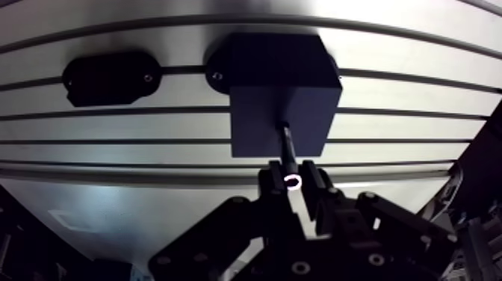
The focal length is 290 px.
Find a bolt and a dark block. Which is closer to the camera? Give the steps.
Bolt: at (375, 258), depth ≈ 8.0 cm
Dark block: at (284, 86), depth ≈ 17.8 cm
Compare the depths: 8.0 < 17.8
Closer to the camera: bolt
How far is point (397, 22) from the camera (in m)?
0.204
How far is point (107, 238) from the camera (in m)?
0.556
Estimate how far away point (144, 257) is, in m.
0.650
